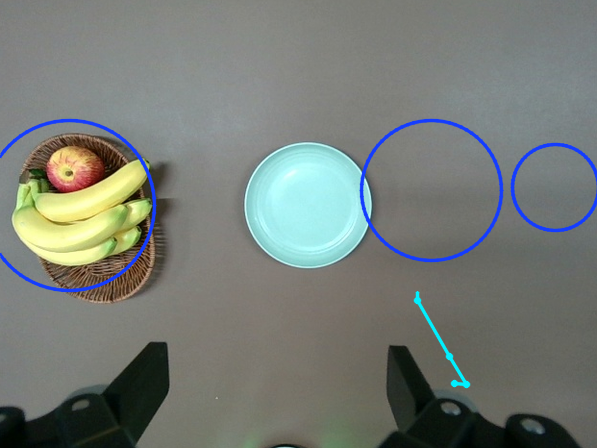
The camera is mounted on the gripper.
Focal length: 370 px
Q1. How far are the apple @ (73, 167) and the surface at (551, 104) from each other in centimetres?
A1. 71.9

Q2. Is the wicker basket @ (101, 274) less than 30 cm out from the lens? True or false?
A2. False

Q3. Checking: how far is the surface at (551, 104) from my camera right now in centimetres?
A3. 55.8

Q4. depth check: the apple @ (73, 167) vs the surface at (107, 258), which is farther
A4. surface at (107, 258)

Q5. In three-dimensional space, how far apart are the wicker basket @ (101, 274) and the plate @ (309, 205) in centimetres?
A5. 37.7

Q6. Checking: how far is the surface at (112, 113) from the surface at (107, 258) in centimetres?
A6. 23.9

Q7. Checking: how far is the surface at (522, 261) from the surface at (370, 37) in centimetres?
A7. 43.0

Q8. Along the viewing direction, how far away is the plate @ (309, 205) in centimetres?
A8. 60.3

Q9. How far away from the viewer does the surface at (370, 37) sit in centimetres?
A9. 55.5

